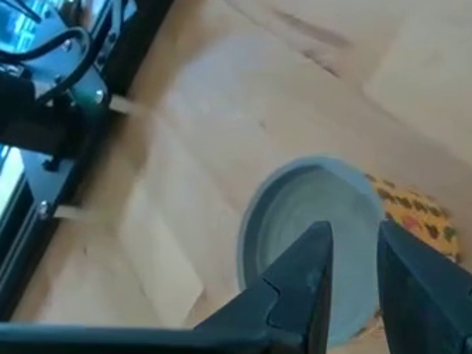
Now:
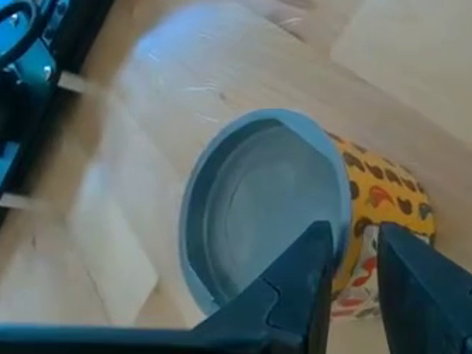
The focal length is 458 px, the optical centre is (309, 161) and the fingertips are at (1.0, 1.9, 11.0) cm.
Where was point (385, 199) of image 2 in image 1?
[414, 226]
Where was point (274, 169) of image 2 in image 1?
[318, 203]
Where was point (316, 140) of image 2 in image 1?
[355, 181]
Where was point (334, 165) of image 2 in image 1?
[372, 202]
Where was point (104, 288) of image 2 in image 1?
[153, 294]
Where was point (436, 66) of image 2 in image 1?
[458, 106]
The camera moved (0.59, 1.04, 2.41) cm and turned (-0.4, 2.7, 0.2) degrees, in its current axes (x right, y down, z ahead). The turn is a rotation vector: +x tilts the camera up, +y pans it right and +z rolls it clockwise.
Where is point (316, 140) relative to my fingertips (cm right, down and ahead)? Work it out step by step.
In image 1: (355, 181)
Lens distortion: small
With the camera's turn undone = (355, 181) rotated by (0.4, -2.7, -0.2) degrees = (333, 178)
Shift in y = 178 - 140 = 38 px
Pixels from centre = 178 - 161 = 17 px
Depth = (focal length * move down - pixels from centre * move ahead) / shift = (458 * 1.04 - 17 * 2.41) / 38 = (476.32 - 40.97) / 38 = 435.35 / 38 = 11.5 cm
Right of the camera = (x - centre x) * depth / focal length = (316 - 309) * 11.5 / 458 = 0.2 cm
Down from the camera = (y - centre y) * depth / focal length = (140 - 161) * 11.5 / 458 = -0.5 cm
From the fingertips = (right, down, depth) - fingertips = (0.2, -0.5, 11.5) - (1.0, 1.9, 11.0) = (-0.8, -2.4, 0.5) cm
Would closing now pinch that exact spot? no
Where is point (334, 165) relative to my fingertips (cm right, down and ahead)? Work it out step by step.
In image 1: (372, 202)
Lens distortion: small
With the camera's turn undone = (372, 202) rotated by (0.4, -2.7, -0.2) degrees = (350, 198)
Shift in y = 198 - 165 = 33 px
Pixels from centre = 198 - 161 = 37 px
Depth = (focal length * move down - pixels from centre * move ahead) / shift = (458 * 1.04 - 37 * 2.41) / 33 = (476.32 - 89.17) / 33 = 387.15 / 33 = 11.7 cm
Right of the camera = (x - centre x) * depth / focal length = (334 - 309) * 11.7 / 458 = 0.6 cm
Down from the camera = (y - centre y) * depth / focal length = (165 - 161) * 11.7 / 458 = 0.1 cm
From the fingertips = (right, down, depth) - fingertips = (0.6, 0.1, 11.7) - (1.0, 1.9, 11.0) = (-0.4, -1.8, 0.7) cm
Would closing now pinch that exact spot? maybe
